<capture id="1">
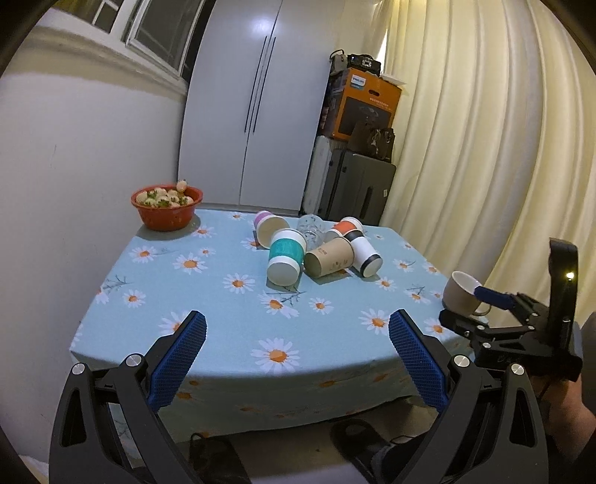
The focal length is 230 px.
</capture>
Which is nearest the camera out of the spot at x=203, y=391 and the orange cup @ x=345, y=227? spot at x=203, y=391
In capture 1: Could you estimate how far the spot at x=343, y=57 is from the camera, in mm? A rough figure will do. 1193
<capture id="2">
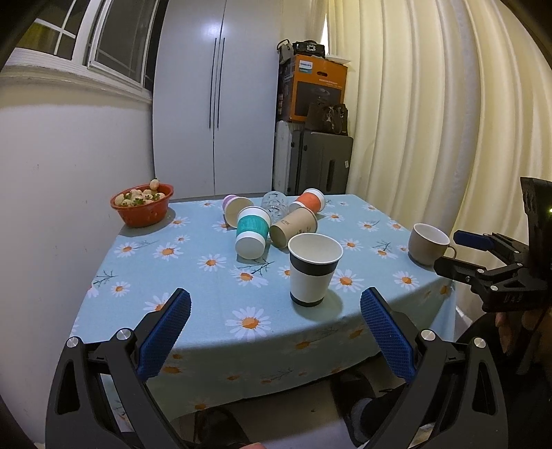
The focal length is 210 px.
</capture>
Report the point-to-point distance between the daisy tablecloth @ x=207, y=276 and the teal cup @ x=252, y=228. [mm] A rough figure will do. 120
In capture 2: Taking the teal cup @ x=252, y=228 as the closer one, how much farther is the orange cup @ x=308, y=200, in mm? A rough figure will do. 158
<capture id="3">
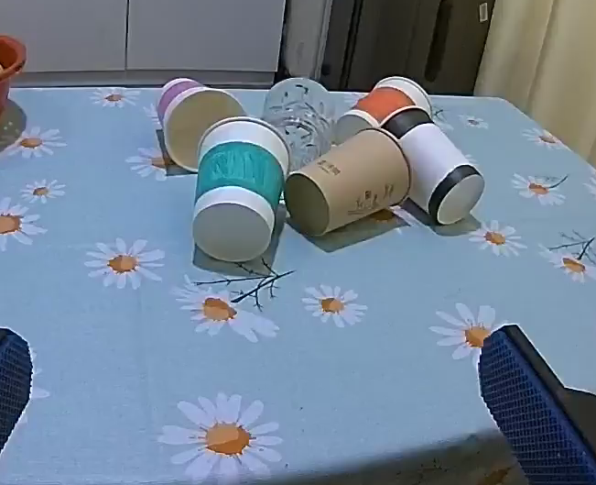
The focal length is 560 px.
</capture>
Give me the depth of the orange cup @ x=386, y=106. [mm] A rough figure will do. 537
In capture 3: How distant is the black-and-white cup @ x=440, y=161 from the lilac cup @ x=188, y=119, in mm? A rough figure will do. 216
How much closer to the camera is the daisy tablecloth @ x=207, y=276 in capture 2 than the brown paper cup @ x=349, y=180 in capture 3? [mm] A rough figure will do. 71
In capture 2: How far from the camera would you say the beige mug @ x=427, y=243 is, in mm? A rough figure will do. 371
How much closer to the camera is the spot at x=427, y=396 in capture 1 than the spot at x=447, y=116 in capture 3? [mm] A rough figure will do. 629
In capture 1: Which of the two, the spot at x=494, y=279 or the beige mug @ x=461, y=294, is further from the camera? spot at x=494, y=279
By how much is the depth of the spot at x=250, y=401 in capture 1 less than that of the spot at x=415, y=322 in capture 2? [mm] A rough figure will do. 145
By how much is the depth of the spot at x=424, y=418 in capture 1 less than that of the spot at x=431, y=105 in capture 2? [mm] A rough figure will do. 160
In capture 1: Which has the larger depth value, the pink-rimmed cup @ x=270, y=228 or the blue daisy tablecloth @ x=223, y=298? pink-rimmed cup
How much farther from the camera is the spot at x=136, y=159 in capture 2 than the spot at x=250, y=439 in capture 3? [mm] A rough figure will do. 860
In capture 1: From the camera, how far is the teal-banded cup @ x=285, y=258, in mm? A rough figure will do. 381
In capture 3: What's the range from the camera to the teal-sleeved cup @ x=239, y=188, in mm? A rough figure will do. 374
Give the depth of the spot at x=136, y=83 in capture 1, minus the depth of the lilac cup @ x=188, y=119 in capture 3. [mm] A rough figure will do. 108
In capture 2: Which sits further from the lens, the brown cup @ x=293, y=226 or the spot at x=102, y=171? spot at x=102, y=171
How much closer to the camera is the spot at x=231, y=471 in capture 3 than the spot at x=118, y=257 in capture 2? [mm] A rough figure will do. 96
